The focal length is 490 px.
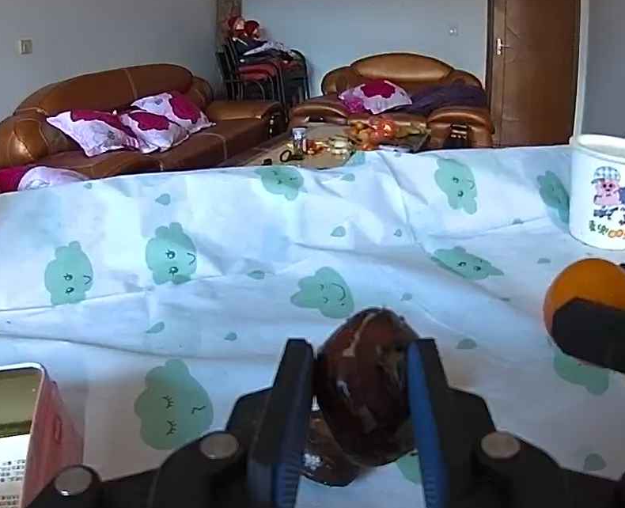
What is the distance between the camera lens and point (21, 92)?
2.38m

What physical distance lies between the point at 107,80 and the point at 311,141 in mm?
1587

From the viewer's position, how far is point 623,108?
2987 mm

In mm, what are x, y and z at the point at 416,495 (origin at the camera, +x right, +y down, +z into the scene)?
(43, 106, 189)

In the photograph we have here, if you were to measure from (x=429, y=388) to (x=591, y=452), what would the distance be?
163mm

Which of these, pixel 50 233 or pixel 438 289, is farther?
pixel 50 233

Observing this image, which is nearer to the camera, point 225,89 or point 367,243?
point 367,243

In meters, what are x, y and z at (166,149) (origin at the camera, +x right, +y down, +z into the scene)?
(-0.821, -0.568, 2.572)

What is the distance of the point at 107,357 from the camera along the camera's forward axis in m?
0.28

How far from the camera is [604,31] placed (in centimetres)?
316.5

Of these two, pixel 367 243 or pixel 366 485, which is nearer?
pixel 366 485

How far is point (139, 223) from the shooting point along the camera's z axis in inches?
15.87

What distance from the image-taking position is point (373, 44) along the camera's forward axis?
411.9 cm

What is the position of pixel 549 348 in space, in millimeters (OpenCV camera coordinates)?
(143, 59, 265)

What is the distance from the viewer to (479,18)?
377.1 centimetres

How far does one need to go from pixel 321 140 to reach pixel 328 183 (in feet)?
6.26

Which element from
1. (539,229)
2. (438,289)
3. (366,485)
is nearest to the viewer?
(366,485)

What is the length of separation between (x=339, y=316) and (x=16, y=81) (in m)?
2.87

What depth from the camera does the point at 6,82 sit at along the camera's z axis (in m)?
2.26

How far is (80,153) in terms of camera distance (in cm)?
219.1

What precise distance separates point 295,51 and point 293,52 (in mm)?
34

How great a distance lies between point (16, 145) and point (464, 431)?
2638 mm

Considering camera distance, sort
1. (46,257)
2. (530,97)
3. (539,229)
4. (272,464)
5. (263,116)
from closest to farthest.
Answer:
1. (272,464)
2. (46,257)
3. (539,229)
4. (263,116)
5. (530,97)
